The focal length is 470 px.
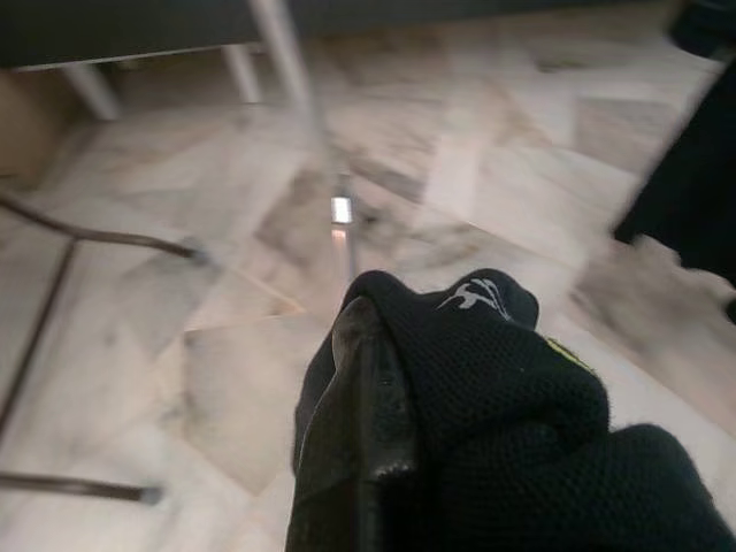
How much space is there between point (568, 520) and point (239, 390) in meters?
0.829

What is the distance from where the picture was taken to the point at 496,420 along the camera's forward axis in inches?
2.37

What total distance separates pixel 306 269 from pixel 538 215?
50.0 centimetres

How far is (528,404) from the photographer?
0.061 meters

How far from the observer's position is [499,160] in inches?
43.03

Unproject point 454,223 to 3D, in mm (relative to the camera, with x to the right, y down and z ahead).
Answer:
(171, -111, 998)

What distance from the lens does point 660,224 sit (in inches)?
29.53

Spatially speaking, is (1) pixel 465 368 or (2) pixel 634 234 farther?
(2) pixel 634 234

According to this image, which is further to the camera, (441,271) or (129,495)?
(441,271)

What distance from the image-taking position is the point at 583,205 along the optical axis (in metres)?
0.995

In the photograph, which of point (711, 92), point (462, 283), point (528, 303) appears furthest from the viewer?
point (711, 92)

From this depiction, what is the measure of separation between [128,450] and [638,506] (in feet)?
2.941

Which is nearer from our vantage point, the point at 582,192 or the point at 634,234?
the point at 634,234

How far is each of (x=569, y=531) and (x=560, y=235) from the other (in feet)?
3.181

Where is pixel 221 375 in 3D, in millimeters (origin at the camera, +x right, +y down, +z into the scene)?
(-277, 180, 847)

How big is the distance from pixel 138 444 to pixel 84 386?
16.6 centimetres

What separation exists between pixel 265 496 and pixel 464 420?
2.512 feet

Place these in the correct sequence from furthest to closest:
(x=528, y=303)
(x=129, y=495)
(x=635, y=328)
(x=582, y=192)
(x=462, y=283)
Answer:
(x=582, y=192)
(x=635, y=328)
(x=129, y=495)
(x=528, y=303)
(x=462, y=283)

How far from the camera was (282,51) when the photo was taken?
1.308 feet

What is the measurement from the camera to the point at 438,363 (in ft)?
0.220

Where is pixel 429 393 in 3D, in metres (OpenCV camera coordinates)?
(0.008, 0.016, 0.064)

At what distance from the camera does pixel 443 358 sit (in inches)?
2.65

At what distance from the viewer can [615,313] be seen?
33.84 inches
